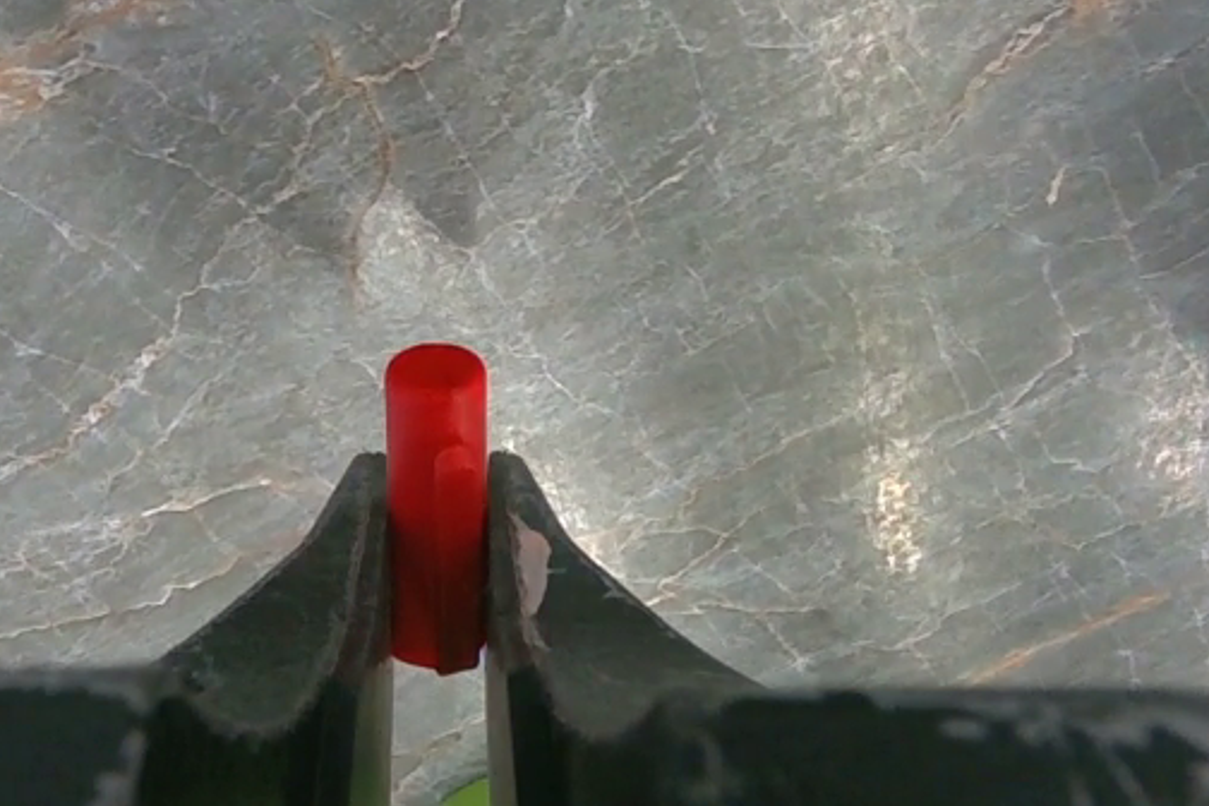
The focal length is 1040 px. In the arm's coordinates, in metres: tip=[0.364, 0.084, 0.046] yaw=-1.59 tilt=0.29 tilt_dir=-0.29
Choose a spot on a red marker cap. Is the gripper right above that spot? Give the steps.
Red marker cap: pixel (435, 382)
Where the gripper would land: (425, 333)
Error right in the image ≈ -0.003 m
Error up in the image ≈ 0.037 m (measured parallel to the ground, though from here the point appears below the landing spot)
Image right, in the arm's axes = (cos(yaw), sin(yaw)) = (cos(-1.59), sin(-1.59)) = (-0.019, -1.000)
Image up, in the arm's axes = (-sin(yaw), cos(yaw)) = (1.000, -0.019)
Move = error right × image right + error up × image up = -0.003 × (-0.019, -1.000) + 0.037 × (1.000, -0.019) = (0.037, 0.002) m
Goal = tip + move = (0.364, 0.084) + (0.037, 0.002) = (0.401, 0.086) m
Distance to move = √(0.037² + 0.002²) = 0.037 m
Lined up (within 0.02 m)? 0.037 ≥ 0.02, so no
